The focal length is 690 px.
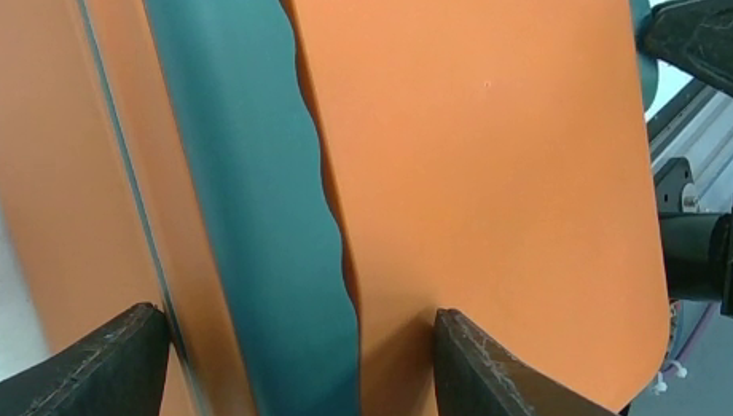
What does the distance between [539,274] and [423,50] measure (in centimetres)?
6.4

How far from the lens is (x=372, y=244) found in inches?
5.31

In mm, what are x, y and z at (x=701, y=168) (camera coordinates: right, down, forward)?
(285, -33, 608)

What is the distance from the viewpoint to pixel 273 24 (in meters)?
0.12

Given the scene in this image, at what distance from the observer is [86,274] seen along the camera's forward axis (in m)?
0.17

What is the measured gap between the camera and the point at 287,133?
0.400 ft

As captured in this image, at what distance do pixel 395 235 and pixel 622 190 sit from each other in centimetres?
9.1

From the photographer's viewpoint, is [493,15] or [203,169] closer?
[203,169]

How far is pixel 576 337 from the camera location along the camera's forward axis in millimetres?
186

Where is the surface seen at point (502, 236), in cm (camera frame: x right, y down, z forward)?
(3.1, 0.7, 16.2)

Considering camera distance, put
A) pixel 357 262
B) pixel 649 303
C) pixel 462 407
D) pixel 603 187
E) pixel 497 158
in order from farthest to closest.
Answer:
pixel 649 303
pixel 603 187
pixel 497 158
pixel 357 262
pixel 462 407

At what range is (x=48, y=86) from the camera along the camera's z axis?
154mm

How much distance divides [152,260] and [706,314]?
0.58 meters

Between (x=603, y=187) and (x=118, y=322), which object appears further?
(x=603, y=187)

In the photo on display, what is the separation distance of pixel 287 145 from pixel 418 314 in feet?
0.15

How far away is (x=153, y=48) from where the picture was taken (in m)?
0.11

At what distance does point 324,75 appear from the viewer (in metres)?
0.13

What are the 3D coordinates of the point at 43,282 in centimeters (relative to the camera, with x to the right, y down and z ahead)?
(-10.3, 2.4, 21.2)

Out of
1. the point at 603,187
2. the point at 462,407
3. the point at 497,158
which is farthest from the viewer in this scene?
the point at 603,187

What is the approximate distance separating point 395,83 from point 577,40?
0.07 metres

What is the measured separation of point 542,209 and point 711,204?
51.2 centimetres

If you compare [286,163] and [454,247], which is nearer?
[286,163]

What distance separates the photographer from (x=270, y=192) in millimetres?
119
